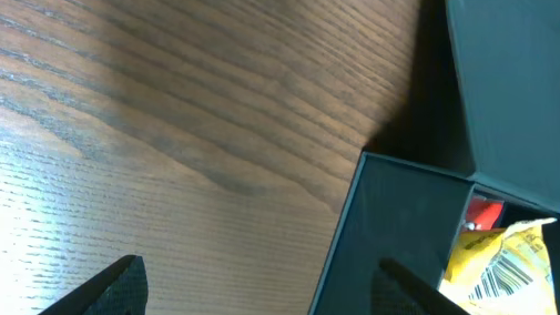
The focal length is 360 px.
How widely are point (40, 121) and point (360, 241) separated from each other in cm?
20.5

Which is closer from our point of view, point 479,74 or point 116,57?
point 116,57

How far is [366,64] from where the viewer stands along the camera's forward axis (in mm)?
247

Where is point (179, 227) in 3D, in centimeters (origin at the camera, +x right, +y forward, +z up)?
(-5.8, 20.2, -4.0)

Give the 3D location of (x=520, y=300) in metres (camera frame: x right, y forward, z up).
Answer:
(0.135, 0.213, -0.080)

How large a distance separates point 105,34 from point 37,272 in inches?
4.75

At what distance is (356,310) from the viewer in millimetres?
248

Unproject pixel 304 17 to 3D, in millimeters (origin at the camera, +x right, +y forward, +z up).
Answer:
(14, 216, 84)

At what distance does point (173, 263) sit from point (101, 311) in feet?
0.459

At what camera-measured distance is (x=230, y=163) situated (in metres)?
0.210

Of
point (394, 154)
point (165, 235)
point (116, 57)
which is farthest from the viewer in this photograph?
point (394, 154)

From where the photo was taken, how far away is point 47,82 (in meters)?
0.155

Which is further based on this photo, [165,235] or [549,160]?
[549,160]

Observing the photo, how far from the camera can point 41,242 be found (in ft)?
0.551

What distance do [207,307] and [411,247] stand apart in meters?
0.129

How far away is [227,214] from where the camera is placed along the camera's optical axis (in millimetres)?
216

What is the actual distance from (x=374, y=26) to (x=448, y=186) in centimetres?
11.4

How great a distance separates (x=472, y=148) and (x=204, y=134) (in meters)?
0.146

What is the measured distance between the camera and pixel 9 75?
0.148 metres

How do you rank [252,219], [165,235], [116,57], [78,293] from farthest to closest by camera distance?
[252,219], [165,235], [116,57], [78,293]

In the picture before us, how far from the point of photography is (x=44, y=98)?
156 mm

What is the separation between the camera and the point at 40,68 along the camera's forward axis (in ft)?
0.502

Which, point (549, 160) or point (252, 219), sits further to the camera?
point (549, 160)
